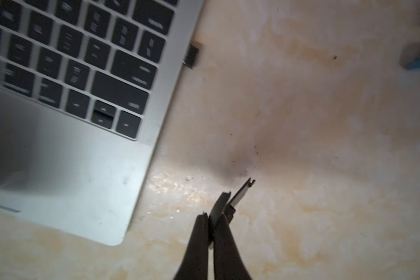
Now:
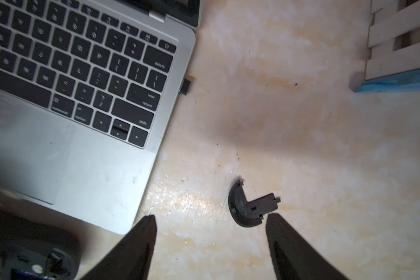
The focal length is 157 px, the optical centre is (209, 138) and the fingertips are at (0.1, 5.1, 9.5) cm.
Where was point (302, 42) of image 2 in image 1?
[348, 1]
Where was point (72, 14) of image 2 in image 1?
out of view
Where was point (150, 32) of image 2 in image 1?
out of view
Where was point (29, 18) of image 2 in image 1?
out of view
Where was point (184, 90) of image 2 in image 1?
[189, 62]
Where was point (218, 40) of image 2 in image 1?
out of view
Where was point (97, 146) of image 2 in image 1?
[73, 137]
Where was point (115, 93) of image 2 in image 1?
[93, 64]
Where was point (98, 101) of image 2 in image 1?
[70, 75]
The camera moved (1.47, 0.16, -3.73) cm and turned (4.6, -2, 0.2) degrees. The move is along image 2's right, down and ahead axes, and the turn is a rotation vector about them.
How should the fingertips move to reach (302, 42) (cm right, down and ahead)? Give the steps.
Same point in image 1: (348, 1)
Lens distortion: small
With the camera's turn undone = (348, 1) rotated by (-4.6, 2, -0.2) degrees = (348, 18)
Shift in x = 348 - 302 = 46 px
Pixels from centre = 348 - 209 = 139 px
Depth = (focal length * move right - pixels from centre * move ahead) / shift = (157 * 1.47 - 139 * (-3.73)) / 46 = (230.79 - (-518.47)) / 46 = 749.26 / 46 = 16.3 cm
Right of the camera ~ 9.7 cm
Down from the camera ~ -9.3 cm
Offset = (right, down, depth) - fingertips = (9.7, -9.3, 16.3) - (0.1, 5.1, 9.5) = (9.6, -14.4, 6.8) cm
If I closed now, would that point be between the fingertips? no
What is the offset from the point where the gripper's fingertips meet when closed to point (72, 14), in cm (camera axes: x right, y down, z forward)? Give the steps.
Same point in image 1: out of view, so can't triangulate
Estimated depth ~ 14.5 cm
Right of the camera ~ -12.7 cm
Down from the camera ~ -10.7 cm
Offset = (right, down, depth) - fingertips = (-12.7, -10.7, 14.5) - (0.1, 5.1, 9.5) = (-12.8, -15.8, 5.0) cm
If I closed now, would that point be between the fingertips? no
